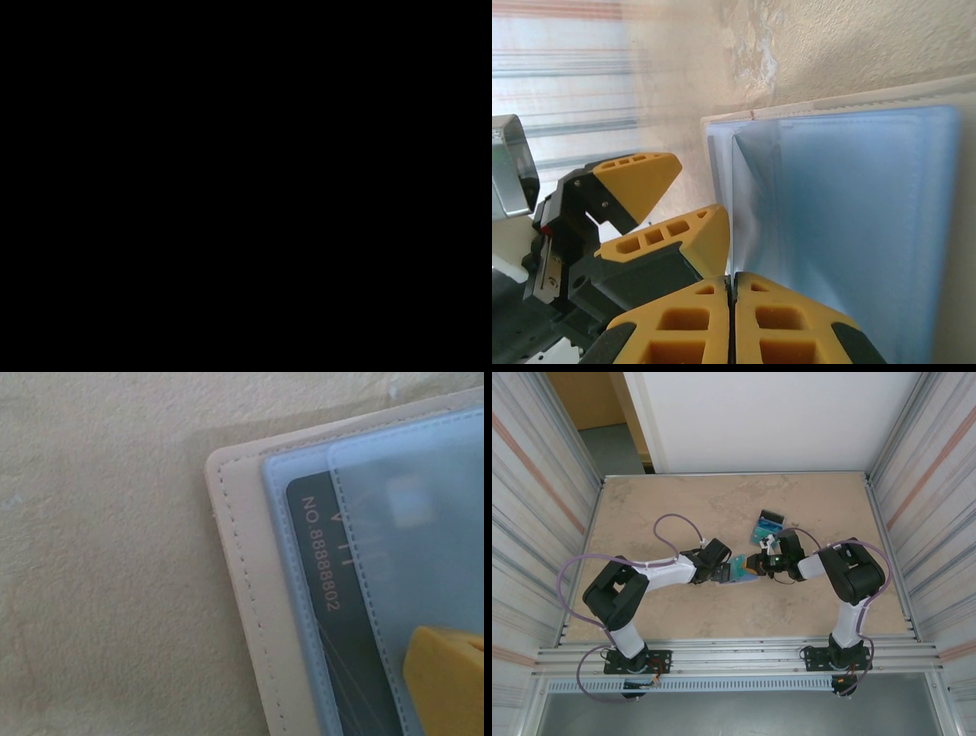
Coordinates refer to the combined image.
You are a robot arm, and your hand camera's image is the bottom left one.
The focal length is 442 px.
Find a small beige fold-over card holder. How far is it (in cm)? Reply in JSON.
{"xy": [242, 595], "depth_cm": 10.5}
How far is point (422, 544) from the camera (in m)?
0.102
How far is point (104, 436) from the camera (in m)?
0.108
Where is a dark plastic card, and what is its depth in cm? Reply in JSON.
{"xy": [354, 646], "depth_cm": 10.2}
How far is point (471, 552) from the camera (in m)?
0.101
